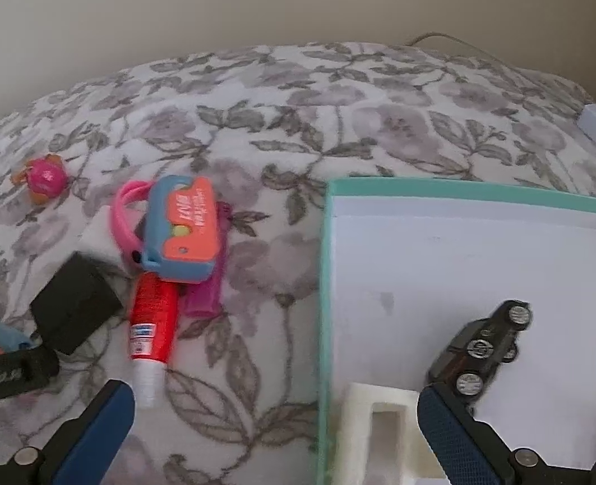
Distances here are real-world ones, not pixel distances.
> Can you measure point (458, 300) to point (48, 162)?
roughly 341mm
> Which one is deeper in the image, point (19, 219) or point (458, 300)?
point (19, 219)
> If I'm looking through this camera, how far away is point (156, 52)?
roughly 440mm
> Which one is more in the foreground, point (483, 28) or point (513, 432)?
point (513, 432)
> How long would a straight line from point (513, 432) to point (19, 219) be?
roughly 422mm
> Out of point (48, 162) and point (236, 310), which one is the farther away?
point (48, 162)
